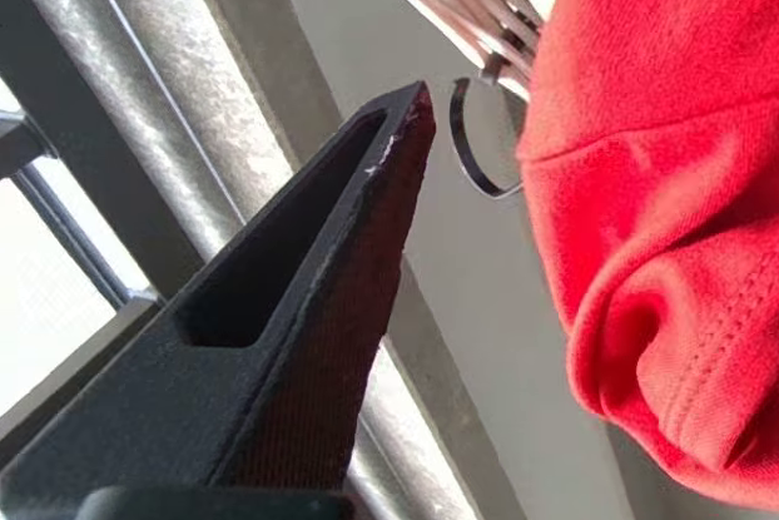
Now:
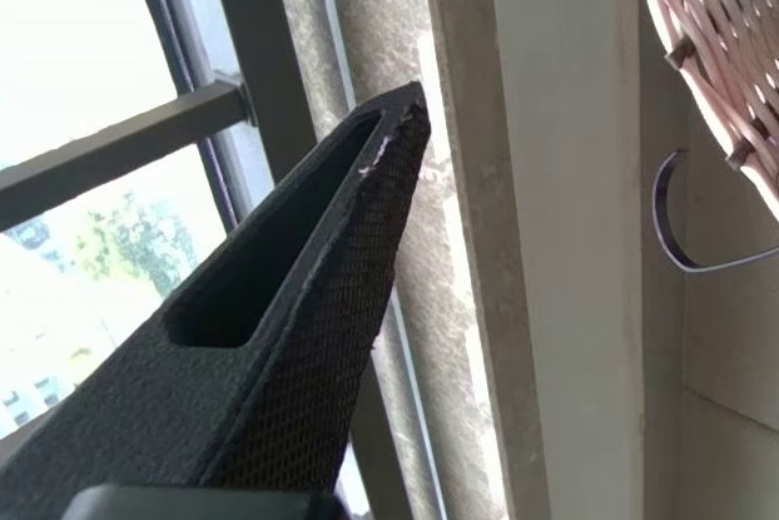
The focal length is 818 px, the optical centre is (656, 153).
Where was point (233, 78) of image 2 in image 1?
[15, 114]
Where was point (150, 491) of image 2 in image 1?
on the gripper
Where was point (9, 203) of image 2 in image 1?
out of view
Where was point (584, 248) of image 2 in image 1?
[466, 202]
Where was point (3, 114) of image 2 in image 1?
out of view
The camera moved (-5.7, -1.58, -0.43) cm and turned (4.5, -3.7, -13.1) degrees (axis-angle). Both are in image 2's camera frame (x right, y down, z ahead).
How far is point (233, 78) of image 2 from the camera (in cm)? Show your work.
Same point in image 1: (15, 114)
Lens distortion: small
Without the rotation = (15, 114) rotated by (-4.5, 3.7, 13.1) degrees = (117, 47)
Parallax in x = 117 - 233 = -116 px
Pixels from centre = 117 - 656 = -539 px
Depth = (focal length · move right - pixels from centre · move ahead) / parallax = (818 · (-5.7) - (-539) · (-0.43)) / (-116) = (-4662.6 - 231.77) / (-116) = -4894.37 / (-116) = 42.2 cm
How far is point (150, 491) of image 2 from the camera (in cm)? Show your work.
Same point in image 1: it moves with the camera, so can't triangulate
Depth ≈ 6.3 cm
